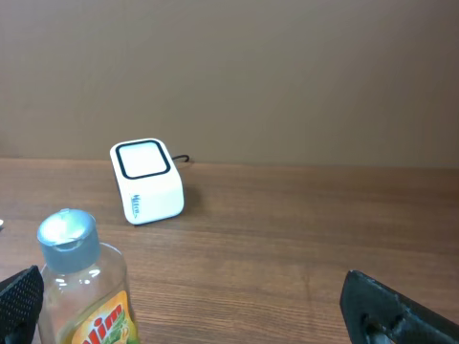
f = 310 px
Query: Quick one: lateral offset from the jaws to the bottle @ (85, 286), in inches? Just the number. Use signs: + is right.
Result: -2.4
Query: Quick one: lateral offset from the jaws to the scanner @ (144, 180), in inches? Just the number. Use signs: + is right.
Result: -2.8
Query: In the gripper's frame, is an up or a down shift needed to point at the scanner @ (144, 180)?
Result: down
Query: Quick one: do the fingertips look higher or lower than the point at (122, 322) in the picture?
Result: higher
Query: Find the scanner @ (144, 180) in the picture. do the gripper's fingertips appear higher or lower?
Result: lower
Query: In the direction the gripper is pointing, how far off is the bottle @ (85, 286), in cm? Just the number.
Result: 6.3
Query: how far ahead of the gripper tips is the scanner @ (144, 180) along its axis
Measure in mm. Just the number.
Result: 331
